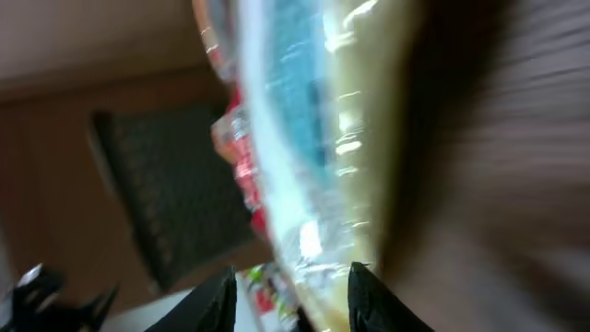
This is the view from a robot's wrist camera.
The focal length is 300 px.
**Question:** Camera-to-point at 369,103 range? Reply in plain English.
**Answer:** The camera sees the point at 369,103 at a depth of 9.1 cm.

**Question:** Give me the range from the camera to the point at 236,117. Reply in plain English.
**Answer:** Relative to the camera, the point at 236,117 sits at a depth of 29.7 cm.

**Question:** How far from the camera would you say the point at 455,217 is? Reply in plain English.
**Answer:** Relative to the camera, the point at 455,217 sits at a depth of 8.1 cm.

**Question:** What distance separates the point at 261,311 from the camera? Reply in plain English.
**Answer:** The depth of the point at 261,311 is 243.7 cm.

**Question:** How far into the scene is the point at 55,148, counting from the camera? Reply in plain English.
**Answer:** The point at 55,148 sits 89.8 cm from the camera.

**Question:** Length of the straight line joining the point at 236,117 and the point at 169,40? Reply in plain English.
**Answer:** The point at 169,40 lies at a distance from the point at 236,117 of about 77.5 cm.

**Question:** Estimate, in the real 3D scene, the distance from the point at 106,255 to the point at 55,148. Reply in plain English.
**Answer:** The distance separating the point at 106,255 and the point at 55,148 is roughly 35.9 cm.

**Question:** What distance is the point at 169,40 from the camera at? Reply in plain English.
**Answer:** The distance between the lens and the point at 169,40 is 91.5 cm.

